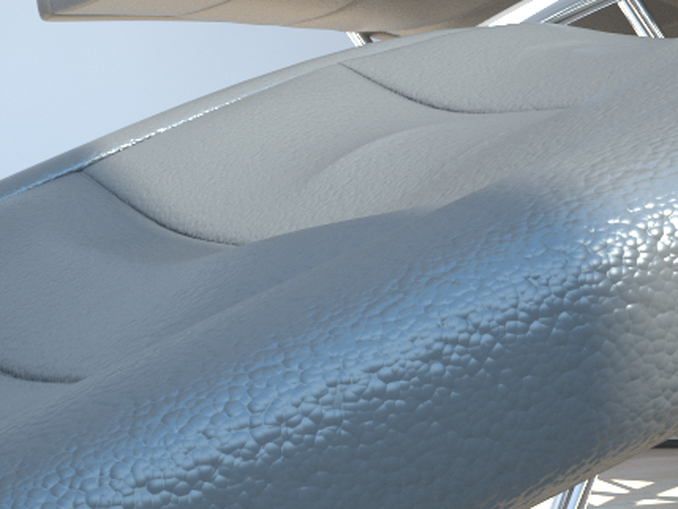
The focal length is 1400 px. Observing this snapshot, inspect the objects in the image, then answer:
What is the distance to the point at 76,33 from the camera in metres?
6.02

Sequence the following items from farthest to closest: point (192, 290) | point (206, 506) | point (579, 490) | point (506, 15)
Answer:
point (579, 490) → point (506, 15) → point (192, 290) → point (206, 506)

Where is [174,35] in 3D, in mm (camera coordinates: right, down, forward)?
(-729, -969, 6194)

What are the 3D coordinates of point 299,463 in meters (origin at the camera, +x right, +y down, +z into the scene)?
(-0.01, 0.04, 0.26)

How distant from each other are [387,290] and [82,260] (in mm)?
309

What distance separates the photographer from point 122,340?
1.18ft

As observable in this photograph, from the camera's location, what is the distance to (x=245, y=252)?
0.39 m

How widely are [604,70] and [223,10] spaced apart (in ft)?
3.22

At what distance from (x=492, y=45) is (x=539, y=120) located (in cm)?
34

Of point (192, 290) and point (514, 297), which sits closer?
point (514, 297)

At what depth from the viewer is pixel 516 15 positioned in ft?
3.52

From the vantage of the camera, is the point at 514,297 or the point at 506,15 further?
the point at 506,15

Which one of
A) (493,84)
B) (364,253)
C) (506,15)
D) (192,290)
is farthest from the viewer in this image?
(506,15)

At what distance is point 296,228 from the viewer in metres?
0.56

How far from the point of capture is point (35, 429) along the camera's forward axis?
0.91 ft

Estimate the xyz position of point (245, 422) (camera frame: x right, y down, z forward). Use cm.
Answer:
(-2, 3, 26)

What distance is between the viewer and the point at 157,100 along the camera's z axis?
6181 millimetres

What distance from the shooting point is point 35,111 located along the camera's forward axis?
5967 mm

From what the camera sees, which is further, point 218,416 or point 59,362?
point 59,362

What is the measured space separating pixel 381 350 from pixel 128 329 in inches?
4.7

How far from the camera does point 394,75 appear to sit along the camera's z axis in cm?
83

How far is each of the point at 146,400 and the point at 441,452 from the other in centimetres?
6

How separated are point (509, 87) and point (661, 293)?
0.46 metres
